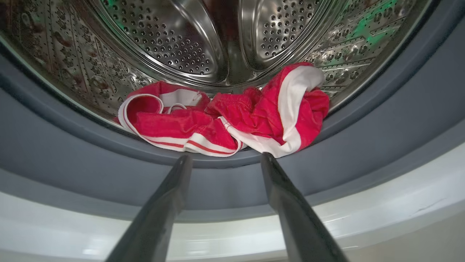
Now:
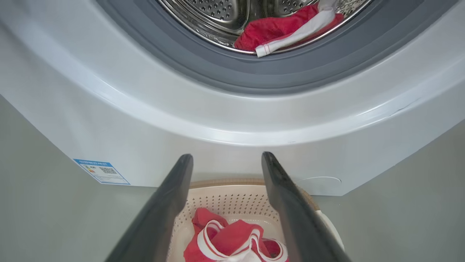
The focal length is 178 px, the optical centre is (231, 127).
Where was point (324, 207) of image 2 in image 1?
out of view
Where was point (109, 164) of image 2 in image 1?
out of view
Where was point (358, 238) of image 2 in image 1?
out of view
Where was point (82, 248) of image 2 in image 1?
out of view
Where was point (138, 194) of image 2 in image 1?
out of view
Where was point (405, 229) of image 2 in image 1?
out of view
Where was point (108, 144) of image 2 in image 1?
out of view
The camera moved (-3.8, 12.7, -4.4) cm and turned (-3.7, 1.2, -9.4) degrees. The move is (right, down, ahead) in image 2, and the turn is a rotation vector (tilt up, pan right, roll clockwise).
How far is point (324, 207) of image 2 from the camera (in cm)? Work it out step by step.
Match in image 1: out of view, so can't triangulate
Depth by eye ≈ 41.5 cm
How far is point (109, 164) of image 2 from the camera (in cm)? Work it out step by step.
Match in image 1: out of view, so can't triangulate
Depth by eye ≈ 29.4 cm
